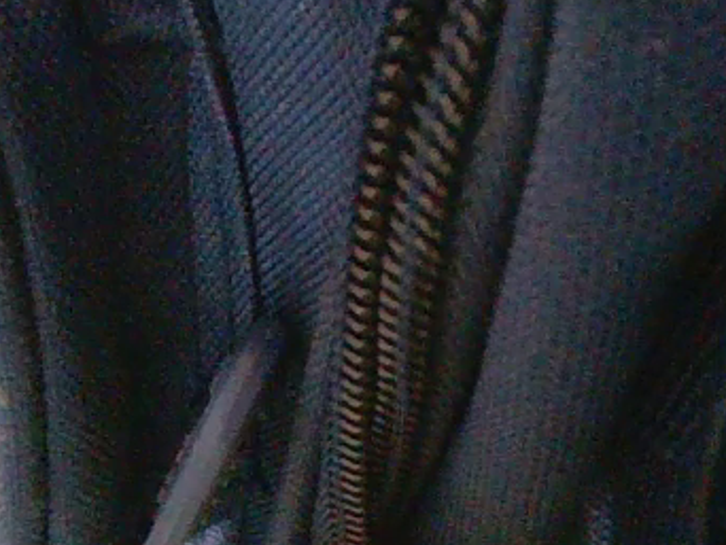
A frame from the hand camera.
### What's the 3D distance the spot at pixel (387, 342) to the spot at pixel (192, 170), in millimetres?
About 30mm, straight-line.

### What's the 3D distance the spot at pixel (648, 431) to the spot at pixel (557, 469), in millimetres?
About 8mm, straight-line.

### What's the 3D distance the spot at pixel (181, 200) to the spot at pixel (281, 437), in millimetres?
About 29mm, straight-line.

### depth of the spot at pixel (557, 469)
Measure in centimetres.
Close to 7.2cm.

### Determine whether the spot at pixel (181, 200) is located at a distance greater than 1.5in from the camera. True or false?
True

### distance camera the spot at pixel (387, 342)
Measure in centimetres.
Estimated at 7.2cm.

